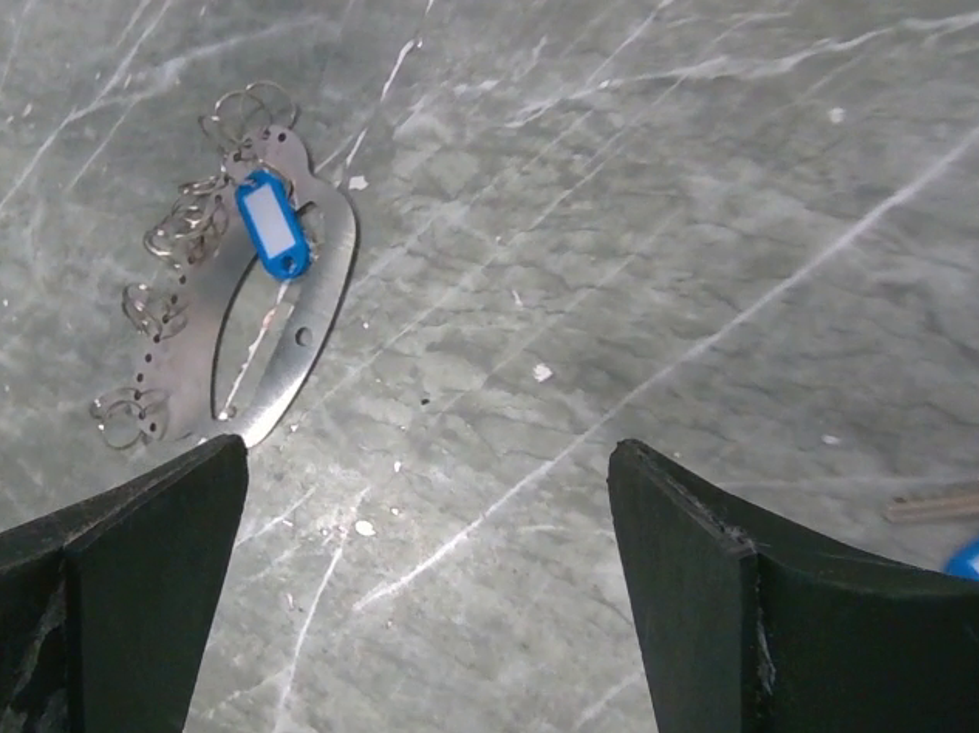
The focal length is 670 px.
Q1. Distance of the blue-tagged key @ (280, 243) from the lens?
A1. Approx. 0.28 metres

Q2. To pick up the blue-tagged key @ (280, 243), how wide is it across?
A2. Approx. 0.02 metres

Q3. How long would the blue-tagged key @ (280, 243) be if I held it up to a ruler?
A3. Approx. 0.05 metres

